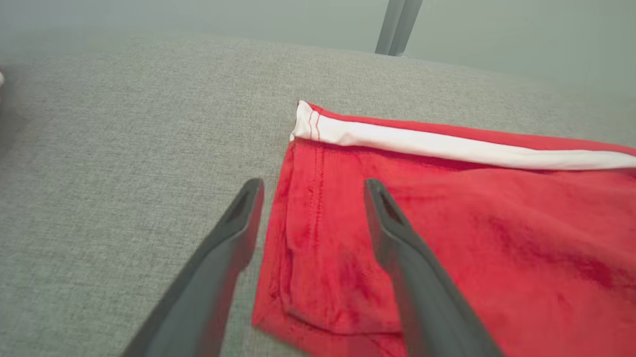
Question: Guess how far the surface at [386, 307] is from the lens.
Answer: roughly 12.0 cm

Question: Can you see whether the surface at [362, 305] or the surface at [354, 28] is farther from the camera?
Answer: the surface at [354, 28]

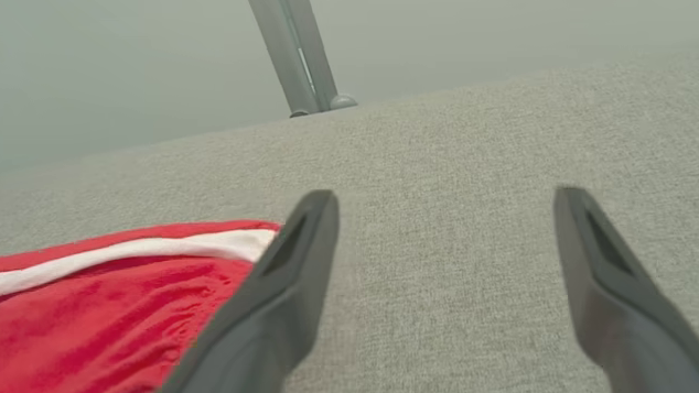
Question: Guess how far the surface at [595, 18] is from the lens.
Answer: roughly 66.1 cm

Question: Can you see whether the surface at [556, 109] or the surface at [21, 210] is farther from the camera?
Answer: the surface at [21, 210]

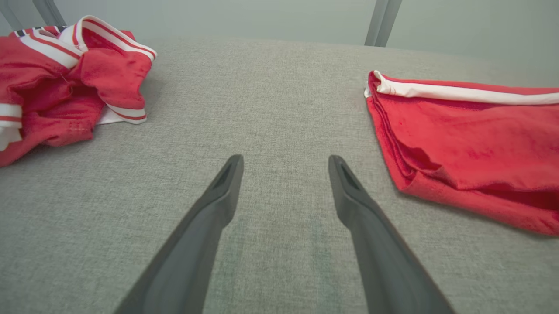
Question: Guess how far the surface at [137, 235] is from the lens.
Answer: roughly 12.9 cm

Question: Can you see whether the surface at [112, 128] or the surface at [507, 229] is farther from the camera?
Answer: the surface at [112, 128]

